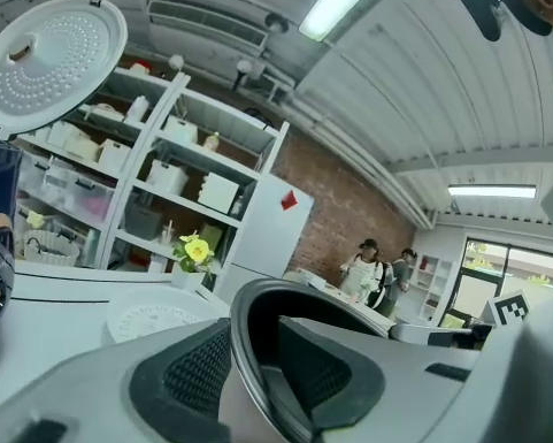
Depth order question: does the spot at pixel (385, 207) come after the spot at pixel (324, 109) going away from the camera?
A) No B) Yes
-> B
ok so the spot at pixel (160, 315) and the spot at pixel (141, 270), which one is further away from the camera in this shot
A) the spot at pixel (141, 270) B) the spot at pixel (160, 315)
-> A
Is the spot at pixel (200, 151) located more distant from the camera compared to the spot at pixel (238, 244)?
A) Yes B) No
-> B
How far back from the lens is the spot at pixel (107, 190)?
A) 1.6m B) 0.9m
-> B
Work out how far the spot at pixel (141, 270) is from the spot at pixel (200, 151).
A) 1.3m B) 2.3m
-> A
So how far is the spot at pixel (385, 207) from the spot at pixel (238, 244)?
A) 5.2m B) 2.8m
-> B
